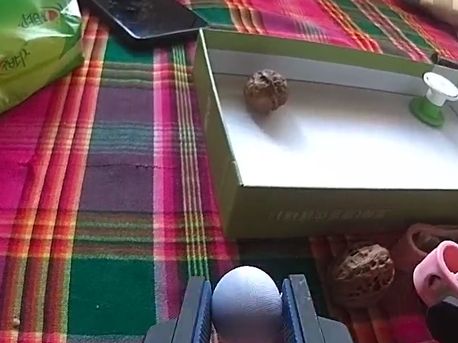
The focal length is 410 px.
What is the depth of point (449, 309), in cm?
12.9
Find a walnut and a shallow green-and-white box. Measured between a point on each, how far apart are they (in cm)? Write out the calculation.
Walnut: at (265, 90), depth ~ 24.6 cm
Shallow green-and-white box: at (343, 159), depth ~ 24.9 cm
Gap in the image plane ~ 6.4 cm
Depth gap = 24.9 - 24.6 = 0.3 cm
Straight-line distance = sqrt(gap in the image plane**2 + depth gap**2) = sqrt(6.4**2 + 0.3**2) = 6.4 cm
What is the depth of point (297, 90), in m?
0.292
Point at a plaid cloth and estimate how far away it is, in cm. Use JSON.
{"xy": [21, 255], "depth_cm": 15.8}
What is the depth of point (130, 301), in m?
0.158
